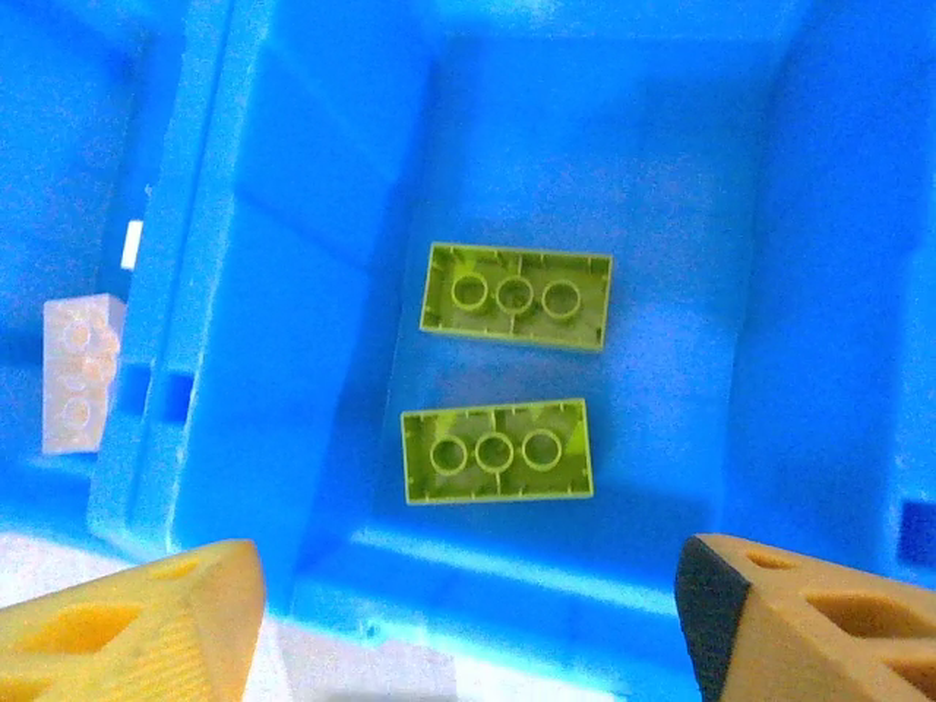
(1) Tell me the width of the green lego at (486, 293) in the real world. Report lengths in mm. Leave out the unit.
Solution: 32
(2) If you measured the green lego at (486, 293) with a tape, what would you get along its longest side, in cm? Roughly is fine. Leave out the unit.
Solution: 6
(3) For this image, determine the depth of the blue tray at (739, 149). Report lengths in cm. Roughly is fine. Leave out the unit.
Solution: 21
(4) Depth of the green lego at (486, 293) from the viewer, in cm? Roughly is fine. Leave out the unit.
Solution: 20
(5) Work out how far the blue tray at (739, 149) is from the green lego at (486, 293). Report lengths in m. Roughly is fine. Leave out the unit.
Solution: 0.11
